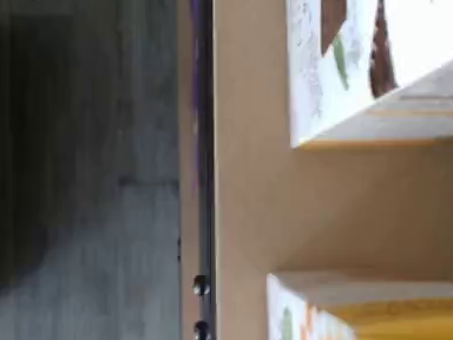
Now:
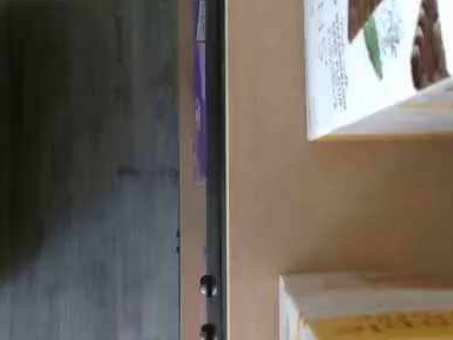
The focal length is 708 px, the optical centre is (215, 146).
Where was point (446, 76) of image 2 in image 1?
[396, 86]
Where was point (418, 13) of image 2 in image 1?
[373, 31]
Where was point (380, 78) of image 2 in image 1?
[346, 88]
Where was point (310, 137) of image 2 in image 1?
[293, 144]
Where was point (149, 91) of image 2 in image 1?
[149, 102]
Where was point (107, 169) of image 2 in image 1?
[109, 179]
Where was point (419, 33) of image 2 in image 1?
[374, 48]
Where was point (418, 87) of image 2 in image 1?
[375, 96]
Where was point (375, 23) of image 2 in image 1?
[342, 38]
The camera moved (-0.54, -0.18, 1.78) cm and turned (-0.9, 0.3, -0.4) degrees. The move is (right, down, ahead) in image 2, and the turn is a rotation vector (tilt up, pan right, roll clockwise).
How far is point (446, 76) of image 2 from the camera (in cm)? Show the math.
Same point in image 1: (396, 86)
Lens distortion: small
With the camera's turn undone = (396, 86) rotated by (0.9, -0.3, 0.4) degrees = (393, 76)
Parallax in x = 393 - 446 = -53 px
Pixels from centre = 393 - 215 = 178 px
Depth = (focal length * move right - pixels from centre * move ahead) / parallax = (708 * (-0.54) - 178 * 1.78) / (-53) = (-382.32 - 316.84) / (-53) = -699.16 / (-53) = 13.2 cm
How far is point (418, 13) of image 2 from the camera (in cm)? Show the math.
Same point in image 1: (373, 31)
Lens distortion: small
With the camera's turn undone = (373, 31) rotated by (0.9, -0.3, 0.4) degrees = (370, 21)
Parallax in x = 370 - 418 = -48 px
Pixels from centre = 370 - 215 = 155 px
Depth = (focal length * move right - pixels from centre * move ahead) / parallax = (708 * (-0.54) - 155 * 1.78) / (-48) = (-382.32 - 275.9) / (-48) = -658.22 / (-48) = 13.7 cm
